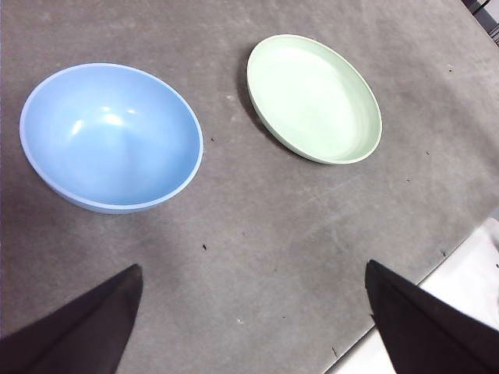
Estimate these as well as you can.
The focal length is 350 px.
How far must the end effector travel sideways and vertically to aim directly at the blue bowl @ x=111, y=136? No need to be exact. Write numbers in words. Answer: one hundred thirty-three millimetres to the left, then zero millimetres up
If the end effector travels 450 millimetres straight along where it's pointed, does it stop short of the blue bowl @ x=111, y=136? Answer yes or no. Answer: no
